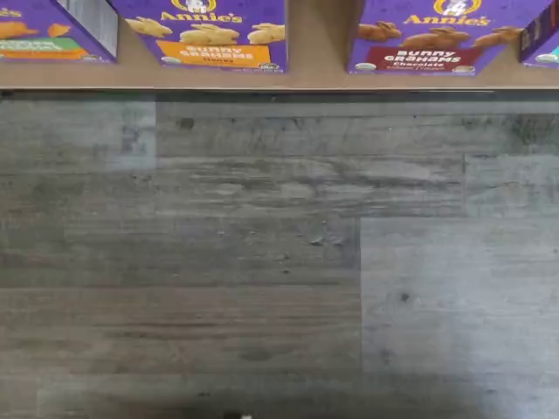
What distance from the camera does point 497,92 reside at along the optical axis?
2.083 feet

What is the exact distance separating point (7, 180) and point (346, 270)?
0.42m

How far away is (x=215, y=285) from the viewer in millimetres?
632

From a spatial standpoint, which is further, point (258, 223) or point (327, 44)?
point (258, 223)

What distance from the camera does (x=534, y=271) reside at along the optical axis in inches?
24.64

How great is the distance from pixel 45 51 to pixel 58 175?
6.30 inches

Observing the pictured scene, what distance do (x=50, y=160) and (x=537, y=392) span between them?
642 mm

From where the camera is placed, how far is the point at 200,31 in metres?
0.46

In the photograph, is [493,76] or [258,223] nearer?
[493,76]

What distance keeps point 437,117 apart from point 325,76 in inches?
6.15

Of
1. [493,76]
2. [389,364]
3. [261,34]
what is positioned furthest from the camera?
[389,364]

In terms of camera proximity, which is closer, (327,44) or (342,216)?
(327,44)

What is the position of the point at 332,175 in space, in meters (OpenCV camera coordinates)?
(0.055, -0.053, 0.636)

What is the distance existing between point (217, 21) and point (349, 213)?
28.3 cm

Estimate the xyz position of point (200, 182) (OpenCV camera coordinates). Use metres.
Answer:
(-0.105, -0.044, 0.638)

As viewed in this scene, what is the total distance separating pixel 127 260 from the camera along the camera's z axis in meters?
0.64

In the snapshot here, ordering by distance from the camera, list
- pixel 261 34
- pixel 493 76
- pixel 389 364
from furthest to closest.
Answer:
pixel 389 364 → pixel 493 76 → pixel 261 34

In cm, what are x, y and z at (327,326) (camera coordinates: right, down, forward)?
(4.9, 12.7, 62.7)

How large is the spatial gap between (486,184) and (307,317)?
266mm

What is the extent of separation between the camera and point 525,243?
62.7cm

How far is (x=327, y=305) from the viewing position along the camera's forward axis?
62.8cm

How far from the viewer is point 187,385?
0.63m

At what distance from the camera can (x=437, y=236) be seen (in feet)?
2.06
